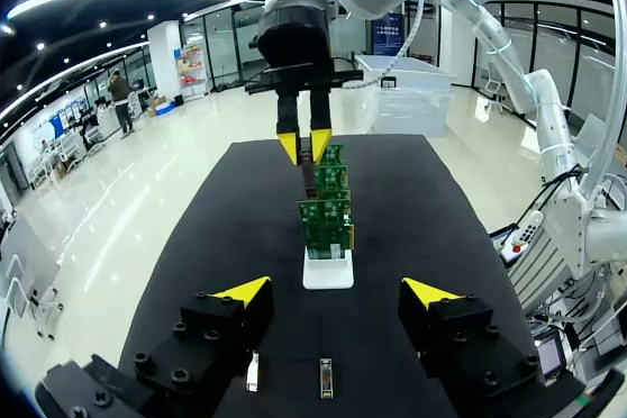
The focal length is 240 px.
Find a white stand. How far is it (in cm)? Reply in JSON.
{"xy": [321, 273], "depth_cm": 36.7}
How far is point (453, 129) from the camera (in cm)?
279.4
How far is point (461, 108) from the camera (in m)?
3.588
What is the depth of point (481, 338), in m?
0.059
